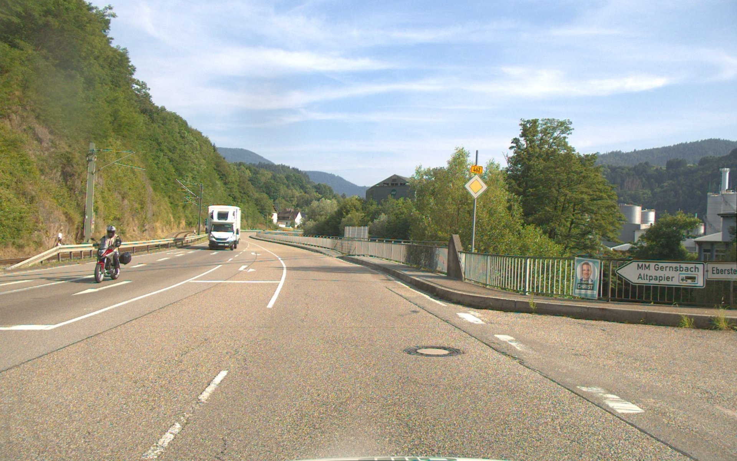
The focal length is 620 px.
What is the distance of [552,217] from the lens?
262ft

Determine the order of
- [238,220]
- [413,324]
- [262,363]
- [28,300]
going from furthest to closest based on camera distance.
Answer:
[238,220], [28,300], [413,324], [262,363]

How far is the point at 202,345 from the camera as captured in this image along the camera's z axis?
29.0 feet

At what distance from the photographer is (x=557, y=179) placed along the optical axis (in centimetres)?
7449

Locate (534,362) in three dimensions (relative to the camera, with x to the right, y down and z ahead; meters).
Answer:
(2.05, 1.65, 7.90)

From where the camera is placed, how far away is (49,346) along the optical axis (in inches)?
341

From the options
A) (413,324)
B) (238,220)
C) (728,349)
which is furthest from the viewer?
(238,220)

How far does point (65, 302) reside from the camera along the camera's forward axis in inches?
560

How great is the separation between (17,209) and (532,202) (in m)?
54.3

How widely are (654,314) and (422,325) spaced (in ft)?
14.4

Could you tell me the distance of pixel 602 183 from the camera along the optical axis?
253 ft

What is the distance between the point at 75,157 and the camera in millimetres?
49588

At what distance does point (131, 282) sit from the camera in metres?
21.0

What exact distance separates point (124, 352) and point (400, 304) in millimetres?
7844

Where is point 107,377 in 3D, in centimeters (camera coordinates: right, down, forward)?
(-291, 156, 675)

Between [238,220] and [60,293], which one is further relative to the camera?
[238,220]

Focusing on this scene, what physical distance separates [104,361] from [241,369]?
1.84 metres

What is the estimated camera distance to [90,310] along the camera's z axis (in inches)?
501

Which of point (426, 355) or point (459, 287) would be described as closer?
point (426, 355)

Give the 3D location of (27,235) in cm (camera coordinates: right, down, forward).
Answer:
(-2184, 54, 3897)

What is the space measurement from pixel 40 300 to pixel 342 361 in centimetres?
1014

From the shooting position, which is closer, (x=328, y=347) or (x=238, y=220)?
(x=328, y=347)

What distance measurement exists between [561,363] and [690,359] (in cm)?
192
